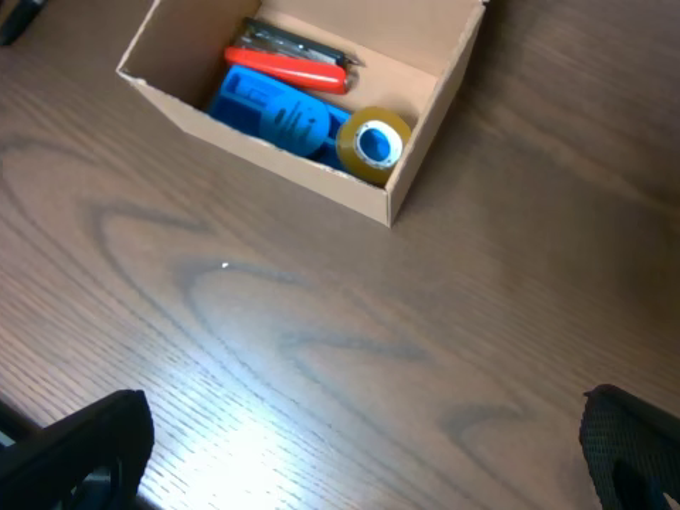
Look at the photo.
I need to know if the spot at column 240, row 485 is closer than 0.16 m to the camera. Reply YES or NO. NO
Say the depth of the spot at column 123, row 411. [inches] 3.5 in
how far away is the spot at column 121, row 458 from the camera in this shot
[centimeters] 8.8 cm
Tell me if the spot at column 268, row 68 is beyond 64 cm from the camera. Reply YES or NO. NO
